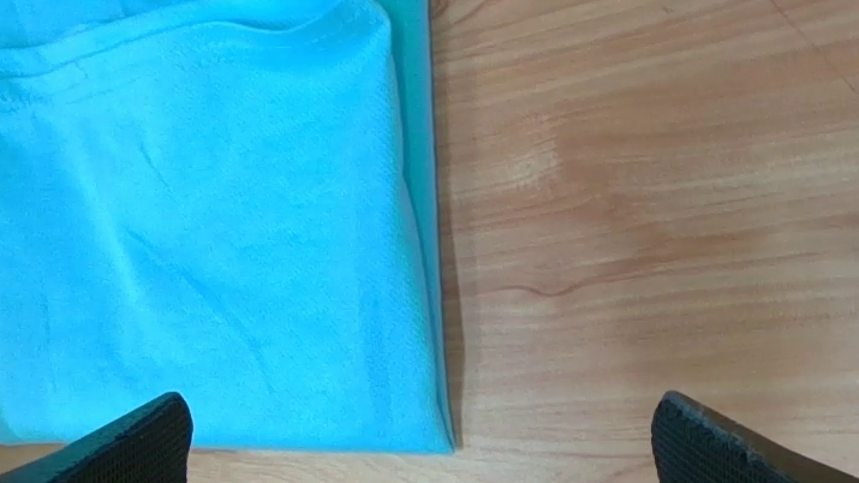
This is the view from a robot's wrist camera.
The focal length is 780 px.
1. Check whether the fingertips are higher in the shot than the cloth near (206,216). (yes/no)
no
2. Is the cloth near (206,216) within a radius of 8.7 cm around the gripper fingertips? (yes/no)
no
